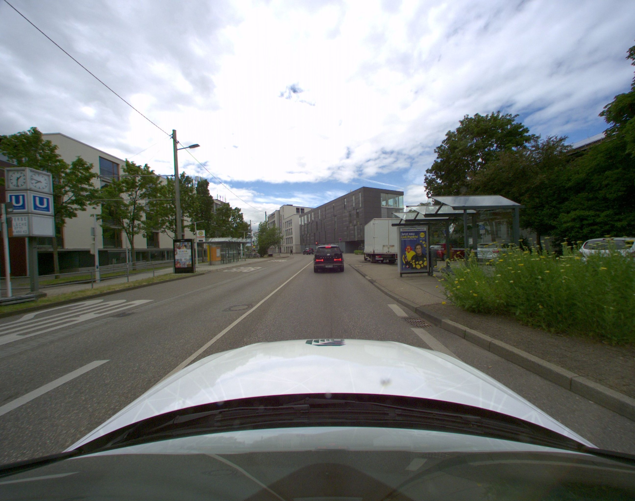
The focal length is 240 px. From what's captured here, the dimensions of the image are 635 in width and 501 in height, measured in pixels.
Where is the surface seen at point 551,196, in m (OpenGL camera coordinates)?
(13.50, 3.07, -13.99)

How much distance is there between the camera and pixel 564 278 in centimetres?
359

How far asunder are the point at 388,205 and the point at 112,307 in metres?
48.7

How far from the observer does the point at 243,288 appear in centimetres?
1006

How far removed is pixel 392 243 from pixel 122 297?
15.6 meters

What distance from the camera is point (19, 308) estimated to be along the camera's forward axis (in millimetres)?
6823

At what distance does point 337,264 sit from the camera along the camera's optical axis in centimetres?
1384

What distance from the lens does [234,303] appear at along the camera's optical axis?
6993 millimetres

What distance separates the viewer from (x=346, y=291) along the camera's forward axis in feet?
26.7

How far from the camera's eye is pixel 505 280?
419 centimetres

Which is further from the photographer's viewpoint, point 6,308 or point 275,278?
point 275,278

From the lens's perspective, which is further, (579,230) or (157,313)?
(579,230)

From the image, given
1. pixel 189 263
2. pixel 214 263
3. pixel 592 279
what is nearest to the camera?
pixel 592 279

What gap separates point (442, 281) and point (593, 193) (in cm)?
1380

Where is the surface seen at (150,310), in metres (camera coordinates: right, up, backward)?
(-4.94, -1.76, -6.85)

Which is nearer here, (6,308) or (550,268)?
(550,268)

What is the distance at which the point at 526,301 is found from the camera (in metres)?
4.05

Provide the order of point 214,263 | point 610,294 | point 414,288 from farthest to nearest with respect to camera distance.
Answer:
point 214,263
point 414,288
point 610,294

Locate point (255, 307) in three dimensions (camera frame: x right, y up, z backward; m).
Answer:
(-1.81, -1.55, -6.42)

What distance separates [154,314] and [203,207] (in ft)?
106

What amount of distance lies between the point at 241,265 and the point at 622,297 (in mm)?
23705

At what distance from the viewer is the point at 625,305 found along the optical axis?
10.5 feet

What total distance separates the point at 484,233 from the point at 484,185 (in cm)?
690
